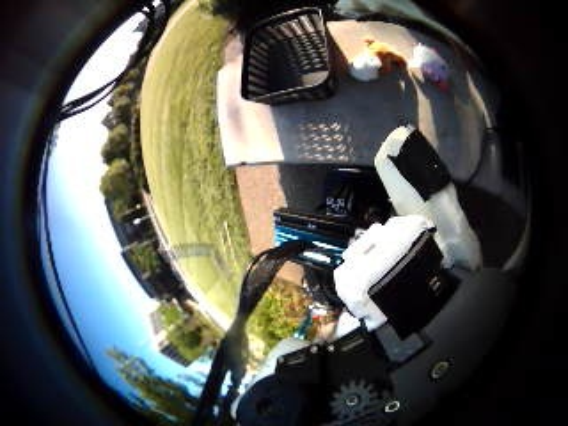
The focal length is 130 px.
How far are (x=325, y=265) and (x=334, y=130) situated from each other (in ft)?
1.409

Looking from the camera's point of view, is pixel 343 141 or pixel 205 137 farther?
pixel 205 137

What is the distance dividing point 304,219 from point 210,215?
2345 mm

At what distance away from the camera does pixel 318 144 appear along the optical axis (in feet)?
1.436

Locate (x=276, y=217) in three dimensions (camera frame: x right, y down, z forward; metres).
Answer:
(-0.023, 0.023, 0.415)

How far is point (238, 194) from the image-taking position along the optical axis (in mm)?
1629

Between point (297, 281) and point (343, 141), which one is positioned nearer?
point (343, 141)

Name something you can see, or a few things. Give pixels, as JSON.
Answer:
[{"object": "black basket", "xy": [286, 55]}]

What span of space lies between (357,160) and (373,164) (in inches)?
2.12

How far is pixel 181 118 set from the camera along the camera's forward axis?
1760 millimetres

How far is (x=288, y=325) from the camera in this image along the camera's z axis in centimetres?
132.8

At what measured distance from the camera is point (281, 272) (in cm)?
175.7

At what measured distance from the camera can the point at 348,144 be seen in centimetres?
38.6

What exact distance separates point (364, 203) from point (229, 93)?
34.33 inches

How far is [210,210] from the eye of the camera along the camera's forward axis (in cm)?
218.0

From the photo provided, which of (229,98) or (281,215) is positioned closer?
(281,215)

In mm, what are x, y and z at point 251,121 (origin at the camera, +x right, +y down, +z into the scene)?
(-145, -400, 532)

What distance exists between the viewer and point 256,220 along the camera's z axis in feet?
5.290
